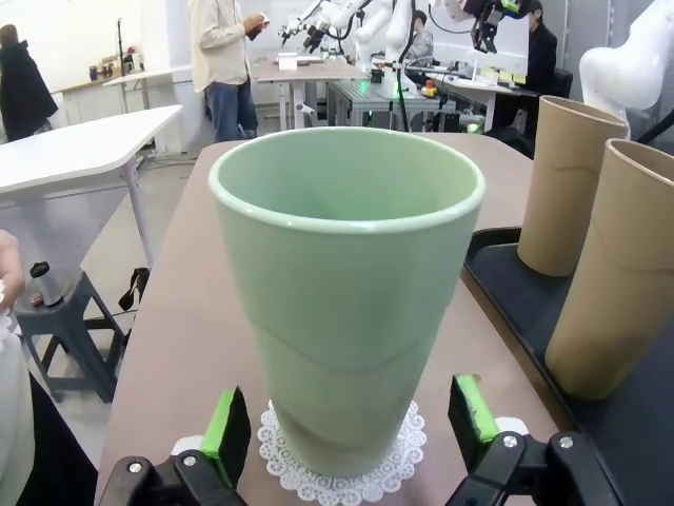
- what is distance between the lacy white coaster at (317,490) and the spot at pixel (166,99)
(in centimeters)
- 369.6 centimetres.
- Order the lacy white coaster at (317,490) and the spot at pixel (136,148) by distance to the camera: which is closest?
- The lacy white coaster at (317,490).
- If you measured straight from the spot at pixel (540,208) to the spot at pixel (193,178) with a ruler, what would you get? (in centimeters)
- 45.9 centimetres.
- What's the depth of the spot at pixel (540,208) in this frame? (in centimeters)
- 30.5 centimetres.
- Is the camera closer to the spot at pixel (166,99) than to the spot at pixel (352,395)?
- No.
- From this vantage point, how far off is the spot at pixel (160,217)? (in centimeters)
- 237.2 centimetres.
